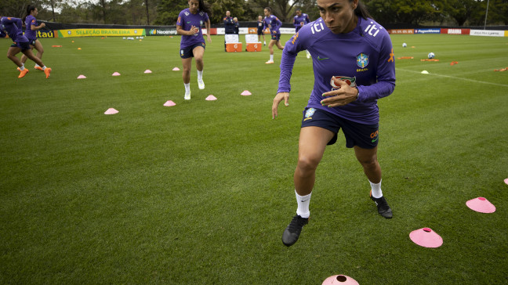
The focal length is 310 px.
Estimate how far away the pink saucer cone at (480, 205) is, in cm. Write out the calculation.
Opposite edges: (466, 201), (496, 209)
Actual size ≈ 30.7 cm
Apparent size = √((496 − 466)² + (209 − 201)²) = 31 px
Distance = focal length × actual size / apparent size = 310 × 30.7 / 31 = 307.0 cm
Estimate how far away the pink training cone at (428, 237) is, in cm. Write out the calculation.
Opposite edges: (409, 237), (441, 237)
Actual size ≈ 27.5 cm
Apparent size = 441 − 409 = 32 px
Distance = focal length × actual size / apparent size = 310 × 27.5 / 32 = 266.4 cm
